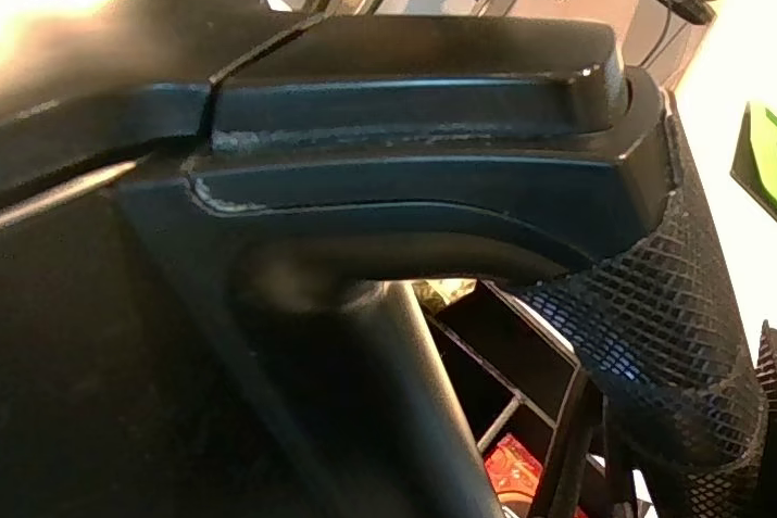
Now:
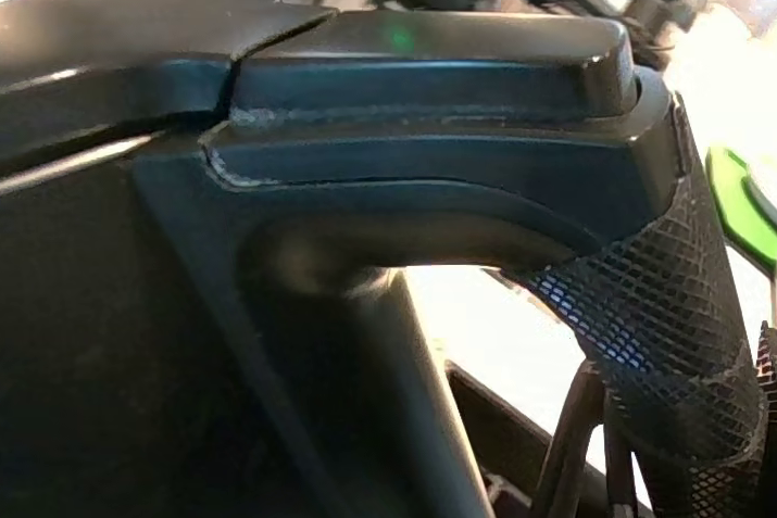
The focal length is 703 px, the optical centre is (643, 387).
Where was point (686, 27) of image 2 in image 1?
out of view
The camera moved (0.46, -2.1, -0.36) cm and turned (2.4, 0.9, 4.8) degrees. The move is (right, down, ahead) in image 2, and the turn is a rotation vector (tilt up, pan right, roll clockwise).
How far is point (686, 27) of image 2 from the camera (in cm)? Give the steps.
Match in image 1: out of view, so can't triangulate
Estimated depth ≈ 125.3 cm
